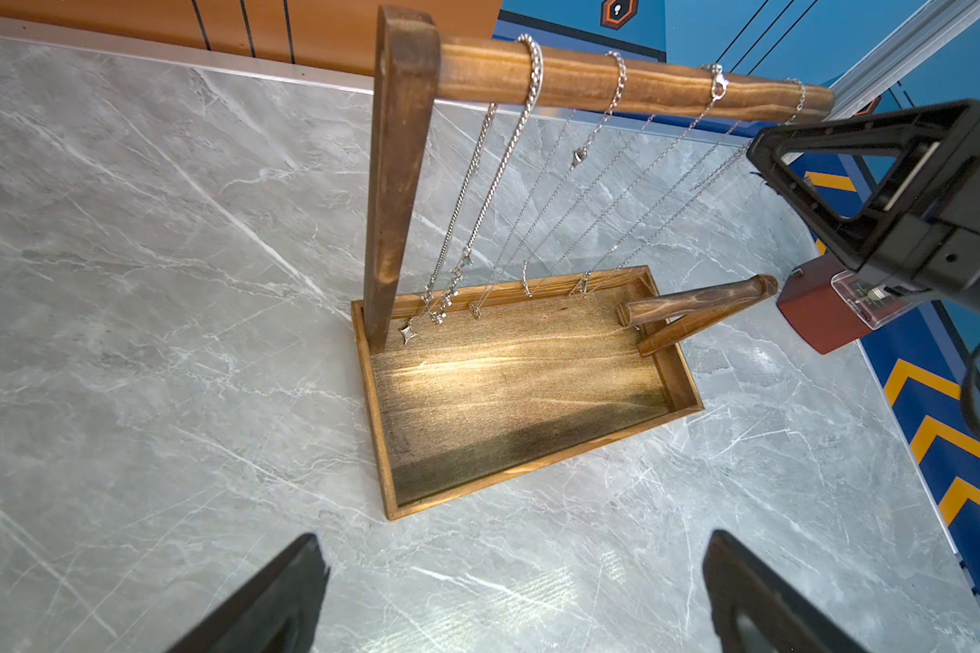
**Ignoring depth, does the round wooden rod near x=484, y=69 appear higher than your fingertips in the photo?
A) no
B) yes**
B) yes

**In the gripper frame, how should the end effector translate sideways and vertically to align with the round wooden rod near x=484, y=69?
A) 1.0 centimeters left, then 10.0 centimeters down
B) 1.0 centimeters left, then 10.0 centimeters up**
B) 1.0 centimeters left, then 10.0 centimeters up

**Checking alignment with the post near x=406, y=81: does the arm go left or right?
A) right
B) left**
B) left

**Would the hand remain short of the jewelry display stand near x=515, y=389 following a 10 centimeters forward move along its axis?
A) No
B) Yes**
B) Yes

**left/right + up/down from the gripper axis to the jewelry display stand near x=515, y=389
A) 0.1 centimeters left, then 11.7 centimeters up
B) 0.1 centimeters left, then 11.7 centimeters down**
B) 0.1 centimeters left, then 11.7 centimeters down

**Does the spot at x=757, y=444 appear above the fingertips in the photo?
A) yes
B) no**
A) yes

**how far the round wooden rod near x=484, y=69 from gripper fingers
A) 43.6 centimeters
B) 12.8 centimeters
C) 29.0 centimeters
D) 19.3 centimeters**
B) 12.8 centimeters

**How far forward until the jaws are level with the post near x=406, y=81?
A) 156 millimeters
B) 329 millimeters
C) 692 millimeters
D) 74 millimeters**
D) 74 millimeters

